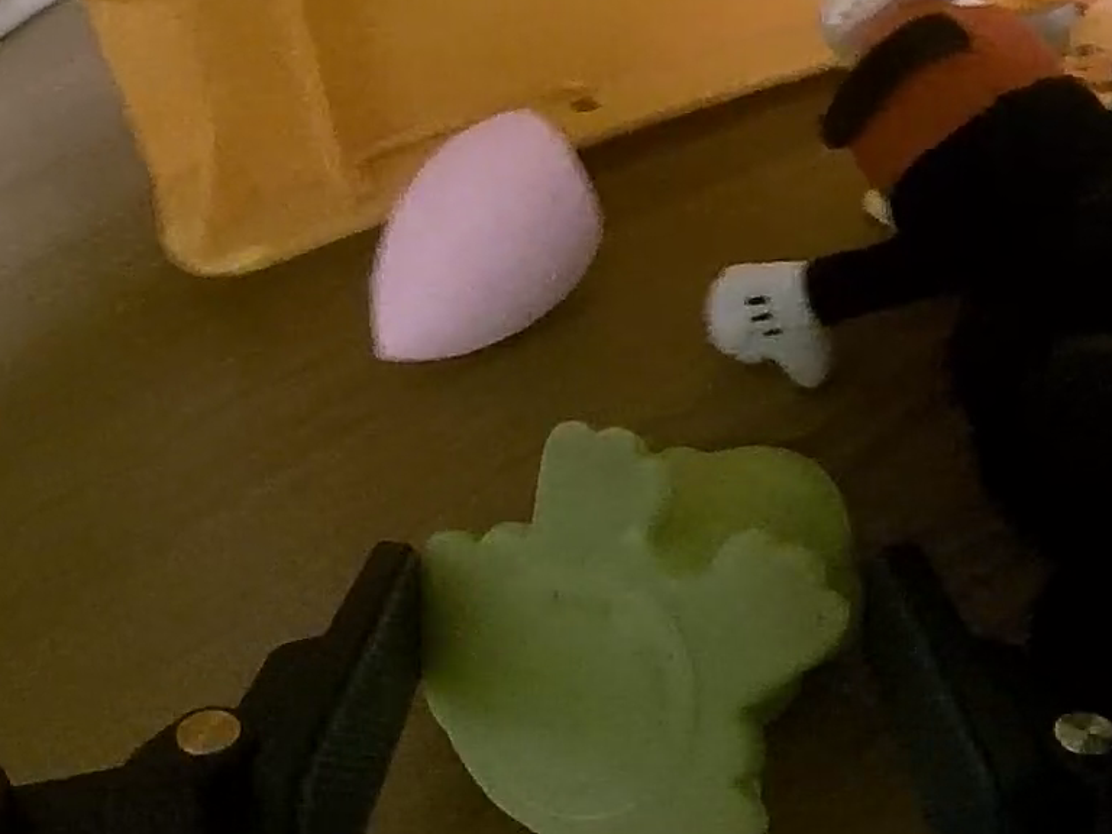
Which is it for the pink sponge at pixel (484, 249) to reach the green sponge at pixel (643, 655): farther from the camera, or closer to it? closer
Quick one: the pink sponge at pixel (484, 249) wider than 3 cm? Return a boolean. true
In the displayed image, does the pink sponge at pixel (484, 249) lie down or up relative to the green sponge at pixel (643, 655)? up
